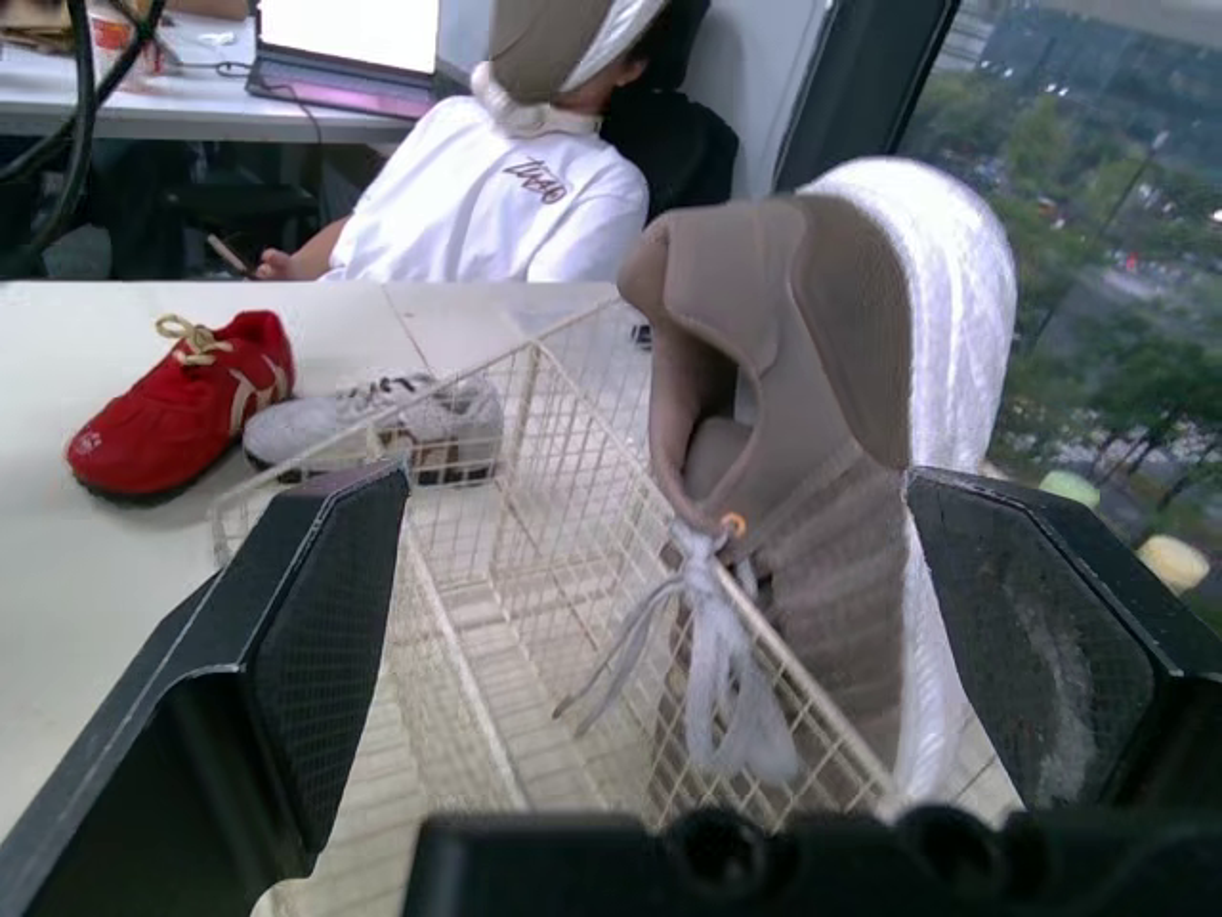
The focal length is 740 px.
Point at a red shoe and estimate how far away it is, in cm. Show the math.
Location: (155, 440)
Opposite edges: (84, 486), (271, 314)
Size in pixels = √((271 − 84)² + (486 − 314)²) = 254 px
Real size ≈ 16.1 cm
Distance from the camera = focal length × real size ÷ size in pixels = 740 × 16.1 ÷ 254 = 46.9 cm
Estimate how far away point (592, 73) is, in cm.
92.6
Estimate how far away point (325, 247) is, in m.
1.070
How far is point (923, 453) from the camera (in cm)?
22.4
